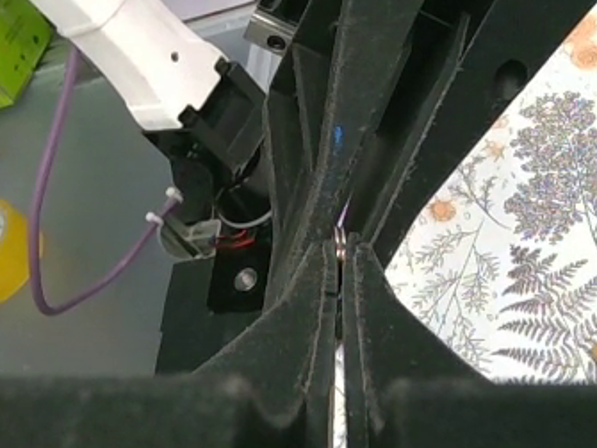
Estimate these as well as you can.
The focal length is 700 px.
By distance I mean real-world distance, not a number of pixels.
**Question:** Please determine how far apart the spot at x=193, y=273 and the spot at x=182, y=68 are. A rough figure will do.
**Answer:** Just about 8 inches.

**Question:** Please determine how far apart the spot at x=476, y=350 and the spot at x=168, y=286 are. A rough figure will do.
**Answer:** Just about 11 inches.

**Question:** Please determine how far apart the spot at x=41, y=113 and the spot at x=515, y=24 are. A rough figure will do.
**Answer:** Just about 31 inches.

**Question:** Which is nearest the camera out of the spot at x=494, y=82 and the spot at x=193, y=273?
**Answer:** The spot at x=494, y=82 sits closer.

**Question:** Could you estimate how far the spot at x=182, y=68 is from the camera? A rough figure will do.
**Answer:** I'd estimate 19 inches.

